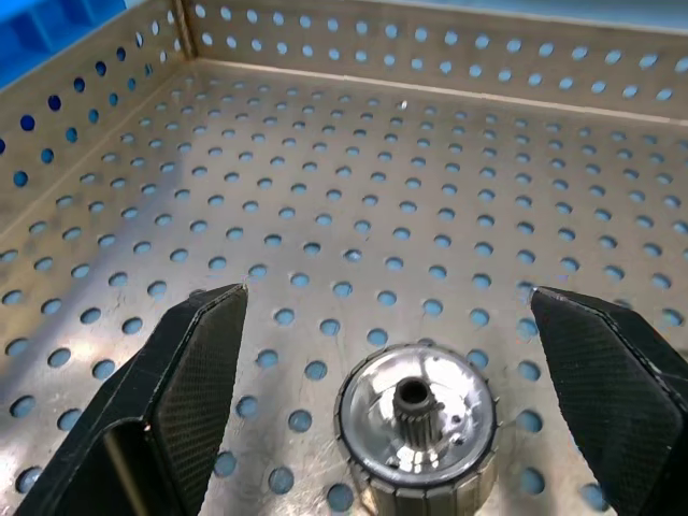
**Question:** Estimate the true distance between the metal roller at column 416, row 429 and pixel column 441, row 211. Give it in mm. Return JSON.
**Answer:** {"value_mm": 95}

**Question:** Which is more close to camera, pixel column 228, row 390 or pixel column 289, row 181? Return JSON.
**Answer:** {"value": "pixel column 228, row 390"}

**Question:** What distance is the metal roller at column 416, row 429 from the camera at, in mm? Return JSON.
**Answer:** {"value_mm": 101}

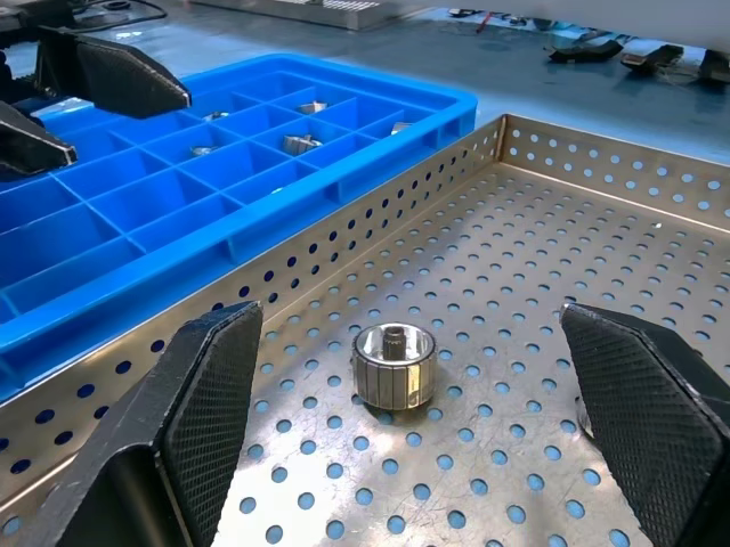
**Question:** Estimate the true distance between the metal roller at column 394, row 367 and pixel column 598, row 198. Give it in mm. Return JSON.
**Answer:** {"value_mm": 225}

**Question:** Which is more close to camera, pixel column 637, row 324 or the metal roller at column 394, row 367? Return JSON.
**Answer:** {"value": "pixel column 637, row 324"}

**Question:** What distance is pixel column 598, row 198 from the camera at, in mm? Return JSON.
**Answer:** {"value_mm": 313}

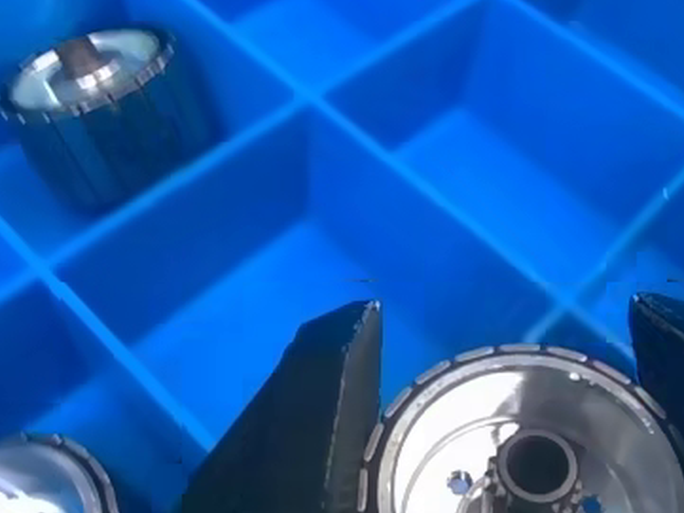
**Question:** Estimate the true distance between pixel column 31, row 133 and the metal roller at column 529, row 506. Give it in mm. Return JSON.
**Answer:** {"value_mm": 108}

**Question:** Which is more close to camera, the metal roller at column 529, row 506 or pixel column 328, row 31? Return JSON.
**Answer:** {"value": "metal roller at column 529, row 506"}

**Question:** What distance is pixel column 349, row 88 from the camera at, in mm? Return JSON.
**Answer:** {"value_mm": 141}

